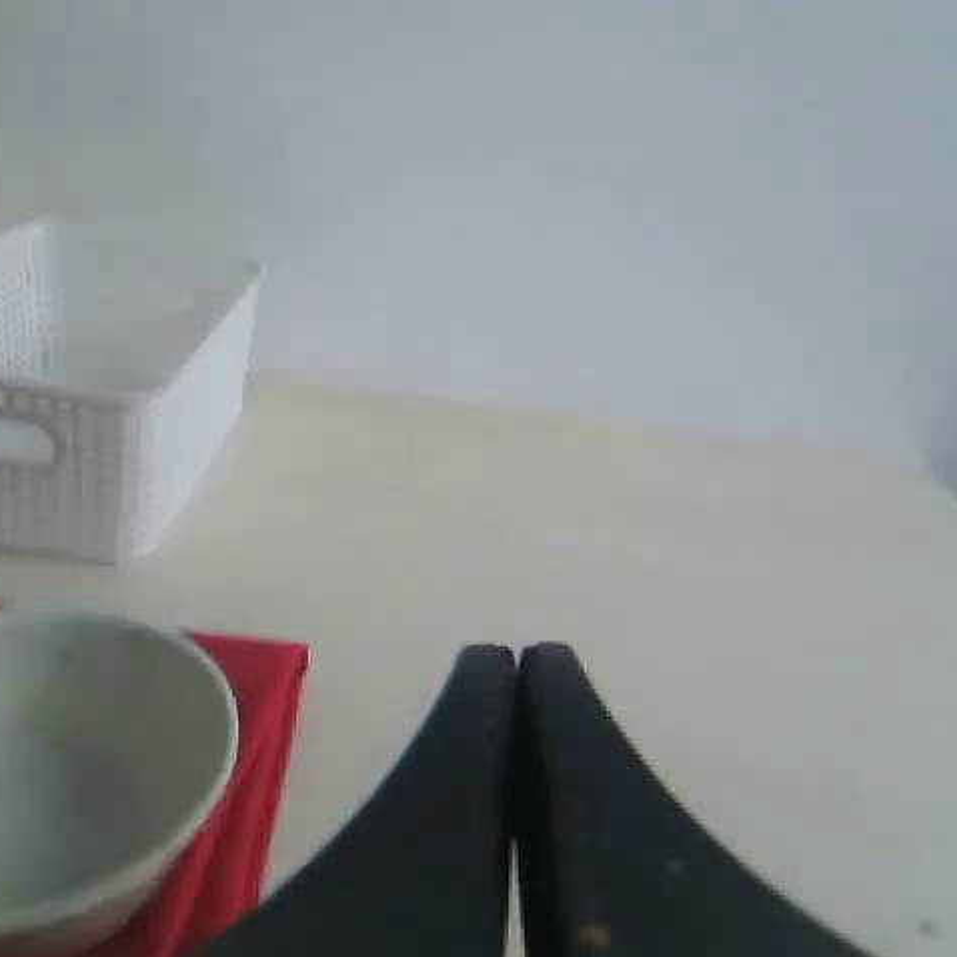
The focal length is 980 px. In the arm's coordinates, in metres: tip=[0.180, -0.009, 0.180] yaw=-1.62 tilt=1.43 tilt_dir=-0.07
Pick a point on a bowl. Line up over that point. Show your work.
Bowl: at (37, 769)
Where the gripper would land: below the picture
Offset right in the picture ≈ -0.132 m
Offset up in the picture ≈ 0.159 m
Picture right, in the arm's axes = (cos(yaw), sin(yaw)) = (cos(-1.62), sin(-1.62)) = (-0.049, -0.999)
Picture up, in the arm's axes = (-sin(yaw), cos(yaw)) = (0.999, -0.049)
Move = offset right * picture right + offset up * picture up = -0.132 * (-0.049, -0.999) + 0.159 * (0.999, -0.049) = (0.165, 0.124) m
New position = tip + move = (0.180, -0.009) + (0.165, 0.124) = (0.345, 0.115) m
Length of the move = sqrt(0.165^2 + 0.124^2) = 0.206 m
Already lined up (within 0.02 m)? 0.206 >= 0.02, so no
